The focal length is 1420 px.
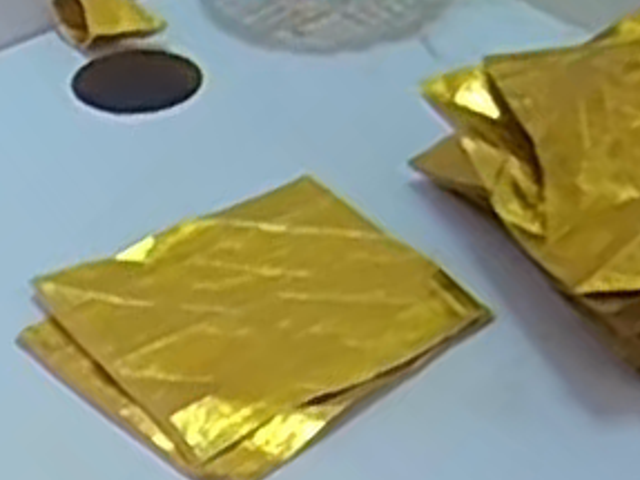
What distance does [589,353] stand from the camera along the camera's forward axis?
1.706 feet

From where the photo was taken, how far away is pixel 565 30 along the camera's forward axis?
681 millimetres

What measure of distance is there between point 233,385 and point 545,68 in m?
0.180

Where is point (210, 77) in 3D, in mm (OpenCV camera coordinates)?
(-53, -79, 692)

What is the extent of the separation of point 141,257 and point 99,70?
0.141 meters

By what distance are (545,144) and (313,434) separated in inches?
5.43

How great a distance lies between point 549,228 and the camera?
0.503 meters

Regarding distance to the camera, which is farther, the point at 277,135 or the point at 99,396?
the point at 277,135

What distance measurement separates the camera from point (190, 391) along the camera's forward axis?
476 millimetres

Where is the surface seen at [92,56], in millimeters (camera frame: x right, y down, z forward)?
(-109, -88, 679)

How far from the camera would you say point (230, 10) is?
70.8 centimetres

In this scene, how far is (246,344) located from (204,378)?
2.5 centimetres

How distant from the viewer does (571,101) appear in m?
0.542

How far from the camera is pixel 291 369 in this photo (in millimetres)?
491

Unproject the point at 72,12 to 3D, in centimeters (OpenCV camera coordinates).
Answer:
(-11.8, -10.9, 67.5)

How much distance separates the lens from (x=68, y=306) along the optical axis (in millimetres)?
515

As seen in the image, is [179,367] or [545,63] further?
[545,63]

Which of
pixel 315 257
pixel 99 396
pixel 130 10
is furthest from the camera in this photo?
pixel 130 10

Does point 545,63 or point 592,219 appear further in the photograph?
point 545,63

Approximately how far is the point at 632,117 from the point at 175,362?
19.3 centimetres

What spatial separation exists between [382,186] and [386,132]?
0.085ft

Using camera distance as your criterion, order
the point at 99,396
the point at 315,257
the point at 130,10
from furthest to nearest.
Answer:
1. the point at 130,10
2. the point at 315,257
3. the point at 99,396

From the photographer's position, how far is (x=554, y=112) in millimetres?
533
